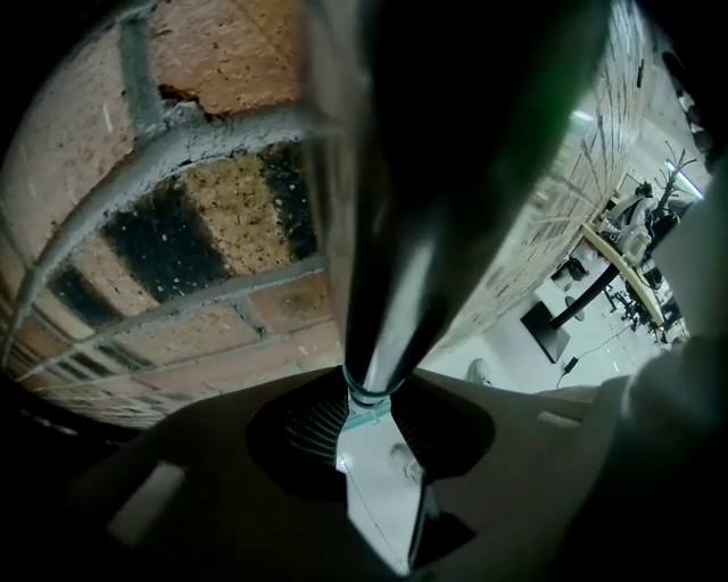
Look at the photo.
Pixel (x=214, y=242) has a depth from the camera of 53 mm.
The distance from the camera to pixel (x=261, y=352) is 127 mm.
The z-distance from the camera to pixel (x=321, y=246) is 80 mm.
